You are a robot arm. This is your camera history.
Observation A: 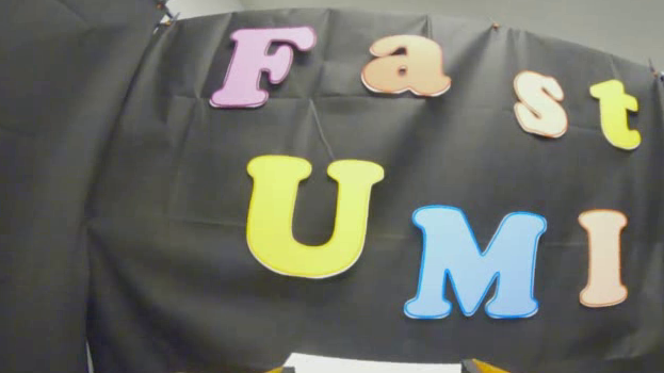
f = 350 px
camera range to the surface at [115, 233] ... 830 mm
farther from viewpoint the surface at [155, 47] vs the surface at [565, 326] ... The surface at [155, 47]
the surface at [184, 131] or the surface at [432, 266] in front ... The surface at [432, 266]
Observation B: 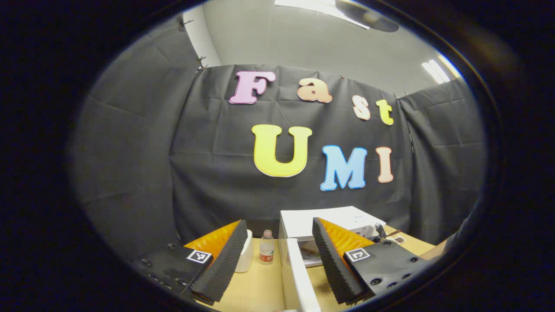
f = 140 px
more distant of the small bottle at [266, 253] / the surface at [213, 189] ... The surface at [213, 189]
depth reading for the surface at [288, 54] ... 1541 mm
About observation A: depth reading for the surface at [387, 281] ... 771 mm
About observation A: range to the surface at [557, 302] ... 697 mm
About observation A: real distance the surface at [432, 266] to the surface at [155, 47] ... 1225 mm
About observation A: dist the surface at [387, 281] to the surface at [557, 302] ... 468 mm
